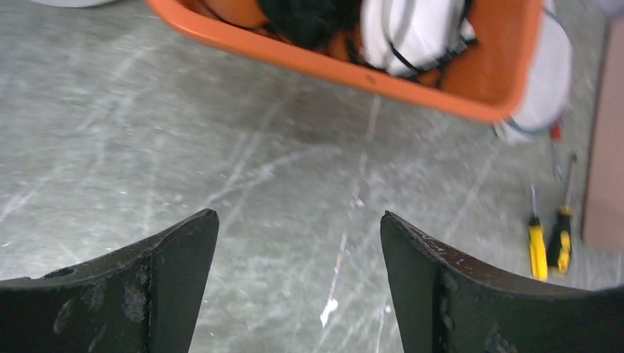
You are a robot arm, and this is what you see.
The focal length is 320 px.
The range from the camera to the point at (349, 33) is 35.5 centimeters.
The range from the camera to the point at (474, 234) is 45.4 centimeters.
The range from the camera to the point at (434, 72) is 39.0 centimeters.
